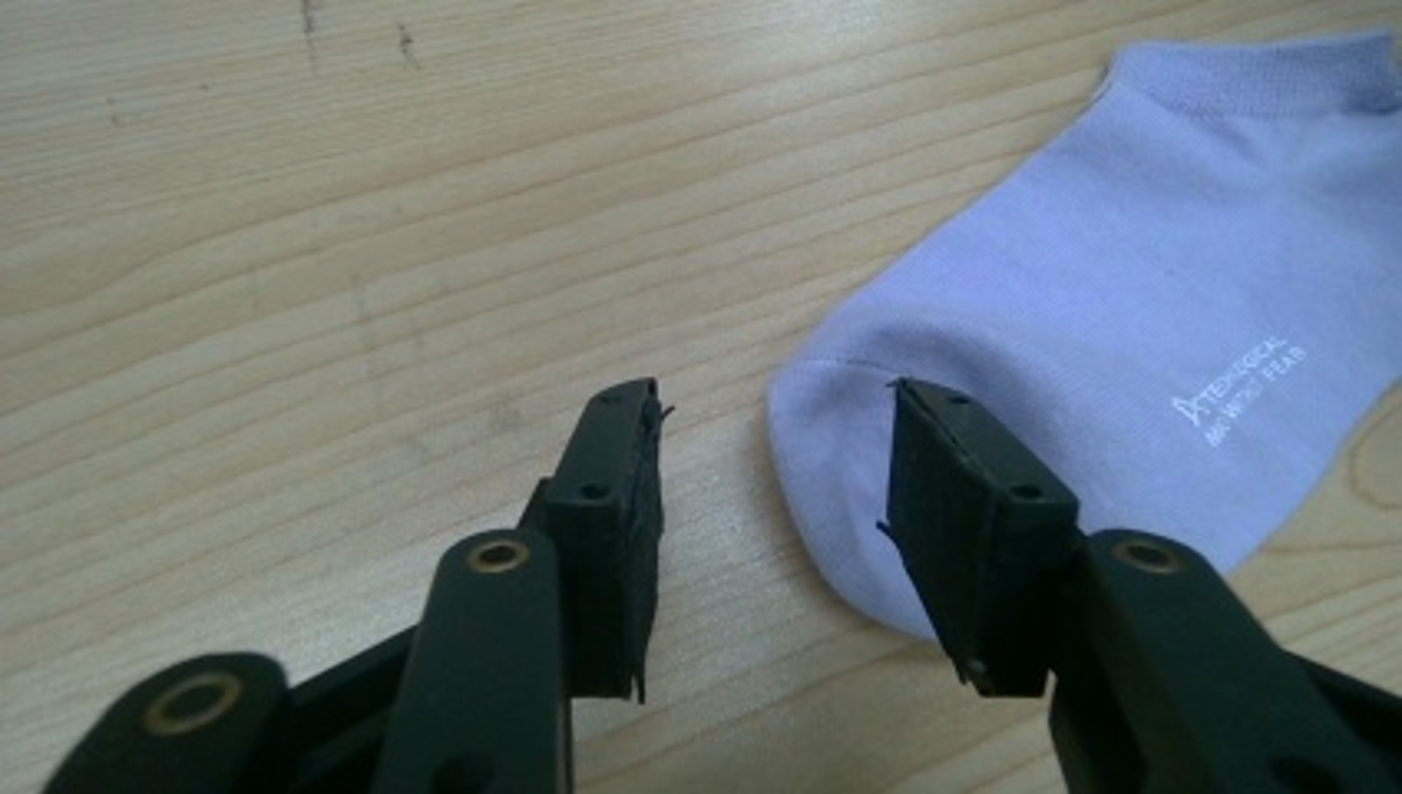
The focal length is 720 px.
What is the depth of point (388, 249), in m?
0.145
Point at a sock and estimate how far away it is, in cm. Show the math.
Location: (1152, 299)
Edges: (999, 185), (1291, 509)
Span in the image = √((1291 - 999)² + (509 - 185)²) = 436 px
Actual span ≈ 8.2 cm
Depth = focal length · actual span / span in the image = 720 · 8.2 / 436 = 13.5 cm
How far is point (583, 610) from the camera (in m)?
0.074
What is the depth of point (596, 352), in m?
0.138
